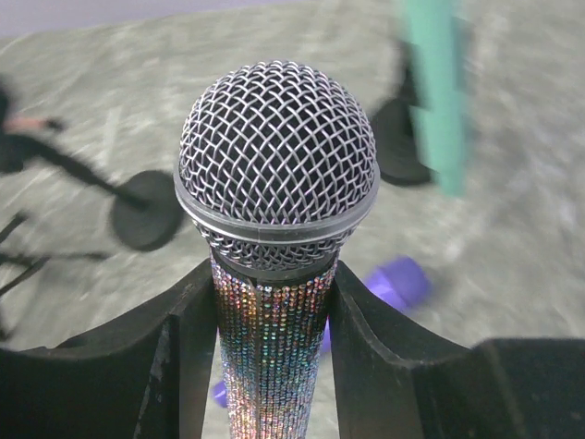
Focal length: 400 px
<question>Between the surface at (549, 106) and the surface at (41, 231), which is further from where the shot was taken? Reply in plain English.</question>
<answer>It's the surface at (41, 231).</answer>
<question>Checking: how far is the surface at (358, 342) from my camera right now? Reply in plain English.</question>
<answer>Roughly 8.2 centimetres.</answer>
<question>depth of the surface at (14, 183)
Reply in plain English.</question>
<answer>61.5 centimetres, roughly.</answer>
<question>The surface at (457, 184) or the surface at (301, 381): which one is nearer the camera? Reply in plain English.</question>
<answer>That would be the surface at (301, 381).</answer>
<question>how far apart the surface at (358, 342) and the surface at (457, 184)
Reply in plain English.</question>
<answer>Roughly 27.4 centimetres in a straight line.</answer>
